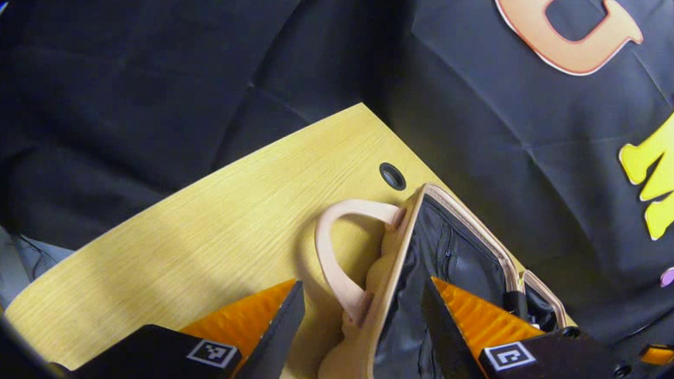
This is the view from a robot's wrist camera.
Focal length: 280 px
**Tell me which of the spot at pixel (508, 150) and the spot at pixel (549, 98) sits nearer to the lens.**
the spot at pixel (549, 98)

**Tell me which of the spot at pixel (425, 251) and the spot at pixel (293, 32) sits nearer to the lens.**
the spot at pixel (425, 251)

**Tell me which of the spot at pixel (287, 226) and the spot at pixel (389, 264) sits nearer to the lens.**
the spot at pixel (389, 264)

